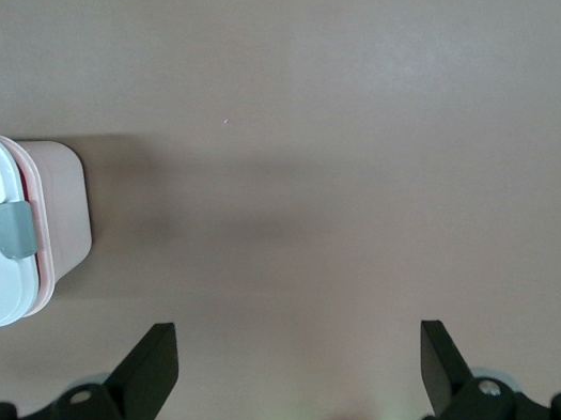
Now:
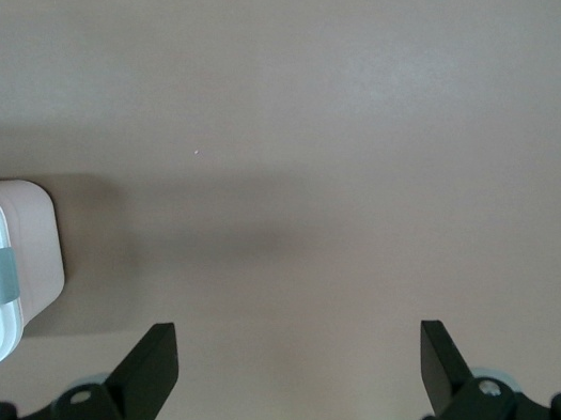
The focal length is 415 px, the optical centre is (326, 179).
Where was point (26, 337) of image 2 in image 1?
[52, 296]
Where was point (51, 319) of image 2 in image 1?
[77, 280]
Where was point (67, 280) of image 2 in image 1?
[94, 242]
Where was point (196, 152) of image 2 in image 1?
[225, 121]
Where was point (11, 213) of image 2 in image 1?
[45, 172]
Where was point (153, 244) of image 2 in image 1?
[179, 211]
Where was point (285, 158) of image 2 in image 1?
[315, 132]
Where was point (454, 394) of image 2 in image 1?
on the gripper
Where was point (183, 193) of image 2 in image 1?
[211, 162]
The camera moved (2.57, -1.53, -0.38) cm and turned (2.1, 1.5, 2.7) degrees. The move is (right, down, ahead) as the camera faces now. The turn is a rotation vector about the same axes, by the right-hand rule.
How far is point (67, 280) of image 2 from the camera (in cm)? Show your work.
In image 1: (94, 242)
Lens distortion: small
With the camera's turn undone = (94, 242) rotated by (-2.1, -1.5, -2.7) degrees = (82, 270)
Disparity in x = 82 − 67 = 15 px
Pixels from centre = 82 − 326 = -244 px
Depth = (focal length × move right − pixels from centre × move ahead) / disparity = (415 × 2.57 − (-244) × (-0.38)) / 15 = (1066.55 − 92.72) / 15 = 973.83 / 15 = 64.9 cm
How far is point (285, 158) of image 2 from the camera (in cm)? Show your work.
In image 1: (315, 132)
Lens distortion: small
With the camera's turn undone = (315, 132) rotated by (-2.1, -1.5, -2.7) degrees = (302, 148)
Disparity in x = 302 − 285 = 17 px
Pixels from centre = 302 − 326 = -24 px
Depth = (focal length × move right − pixels from centre × move ahead) / disparity = (415 × 2.57 − (-24) × (-0.38)) / 17 = (1066.55 − 9.12) / 17 = 1057.43 / 17 = 62.2 cm
